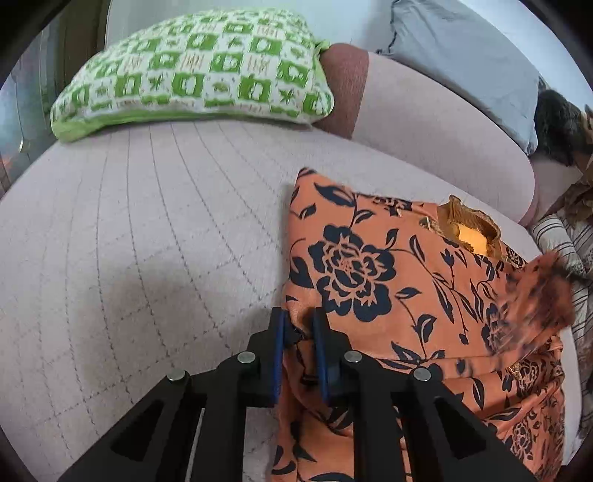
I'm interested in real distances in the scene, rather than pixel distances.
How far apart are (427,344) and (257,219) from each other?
0.154 metres

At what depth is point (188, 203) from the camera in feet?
0.576

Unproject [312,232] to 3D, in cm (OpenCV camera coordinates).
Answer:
(1.1, -1.5, 15.7)

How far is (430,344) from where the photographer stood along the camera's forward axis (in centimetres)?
11.9

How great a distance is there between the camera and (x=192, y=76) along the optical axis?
0.695ft

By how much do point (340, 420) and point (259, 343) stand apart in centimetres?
5.6

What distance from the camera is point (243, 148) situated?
0.831 feet

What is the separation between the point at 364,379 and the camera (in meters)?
0.065

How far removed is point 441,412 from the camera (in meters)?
0.048

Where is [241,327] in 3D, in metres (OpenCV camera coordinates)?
(-0.031, 0.041, 0.123)

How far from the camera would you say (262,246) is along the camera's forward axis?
163 millimetres

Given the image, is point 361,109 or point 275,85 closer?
point 275,85

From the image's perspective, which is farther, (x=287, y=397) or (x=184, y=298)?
(x=184, y=298)

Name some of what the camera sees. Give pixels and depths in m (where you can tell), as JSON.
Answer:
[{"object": "grey pillow", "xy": [463, 63]}, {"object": "pale pink quilted sofa seat", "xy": [148, 223], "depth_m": 0.153}, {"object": "pink backrest", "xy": [426, 122], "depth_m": 0.356}]

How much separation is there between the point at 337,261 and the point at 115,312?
149 mm

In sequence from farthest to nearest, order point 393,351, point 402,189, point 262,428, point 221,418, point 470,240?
1. point 402,189
2. point 470,240
3. point 393,351
4. point 262,428
5. point 221,418

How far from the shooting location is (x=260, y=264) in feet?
0.502

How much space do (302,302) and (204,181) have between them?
15.3cm
